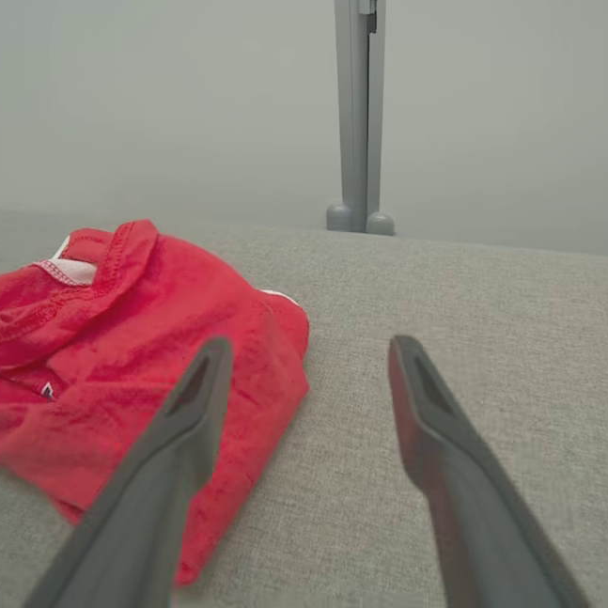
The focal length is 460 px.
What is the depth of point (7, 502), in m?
0.204
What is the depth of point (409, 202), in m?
0.672
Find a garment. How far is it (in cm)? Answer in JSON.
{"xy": [45, 371], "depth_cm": 19.4}
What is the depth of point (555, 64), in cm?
50.8
